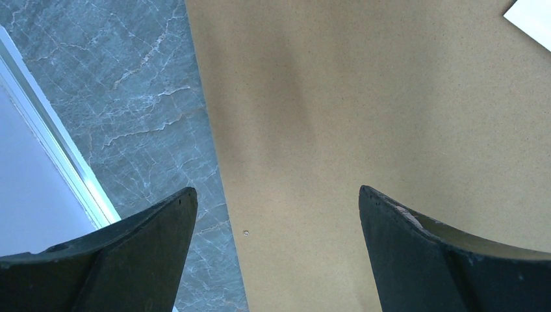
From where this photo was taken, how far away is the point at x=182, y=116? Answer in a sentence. From the viewpoint of this photo, the point at x=182, y=116 is 8 inches away.
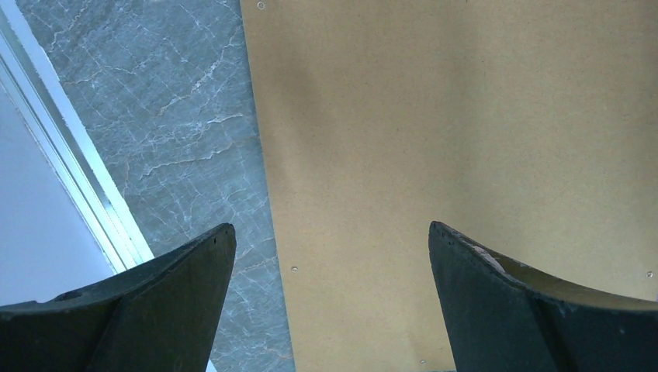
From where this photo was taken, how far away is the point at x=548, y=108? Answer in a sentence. From the viewpoint of this photo, the point at x=548, y=108 is 9 inches away.
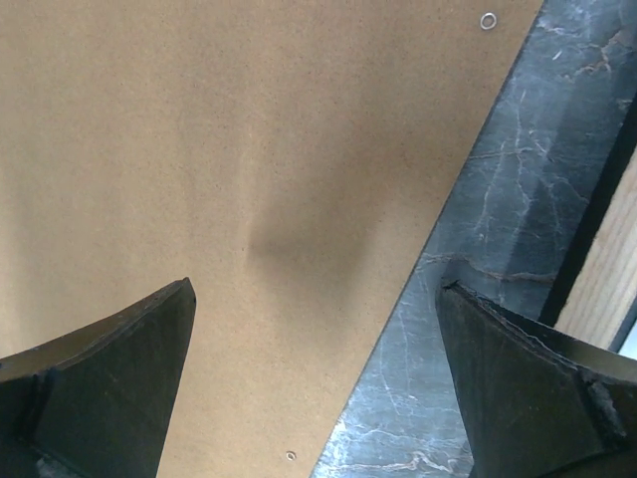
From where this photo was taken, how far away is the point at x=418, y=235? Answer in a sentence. From the viewpoint of this photo, the point at x=418, y=235 is 6 inches away.
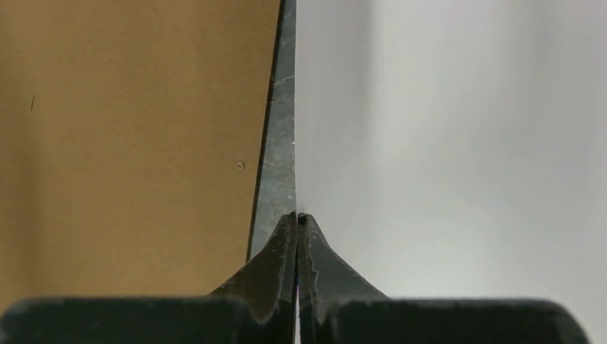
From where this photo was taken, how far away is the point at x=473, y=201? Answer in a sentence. From the viewpoint of this photo, the point at x=473, y=201 is 9 inches away.
